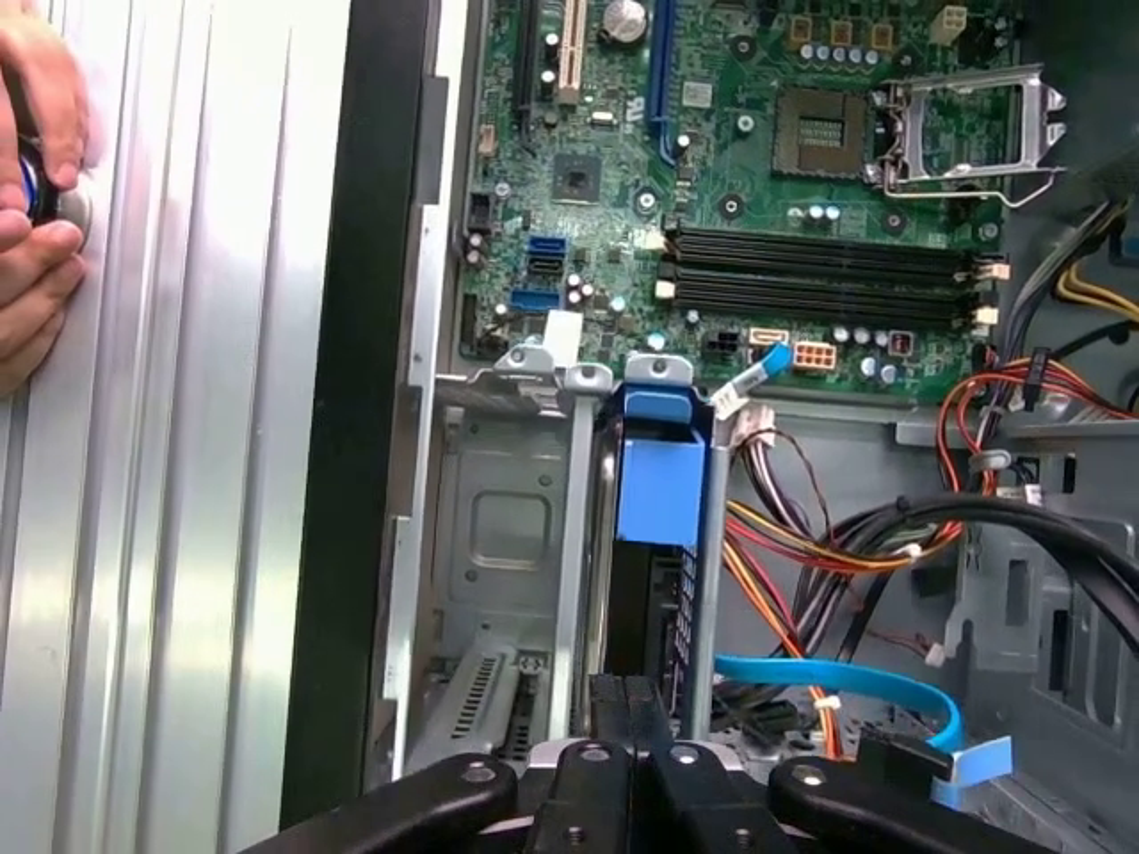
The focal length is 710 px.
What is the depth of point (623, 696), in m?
0.142
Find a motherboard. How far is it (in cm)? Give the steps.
Location: (682, 155)
Edge pixels: (472, 158), (1002, 206)
Size in pixels = sqrt((1002 - 472)^2 + (206 - 158)^2) = 532 px
Real size: about 24.6 cm
Distance from the camera = focal length * real size / size in pixels = 710 * 24.6 / 532 = 32.8 cm
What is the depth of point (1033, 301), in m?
0.312
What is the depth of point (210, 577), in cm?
34.4
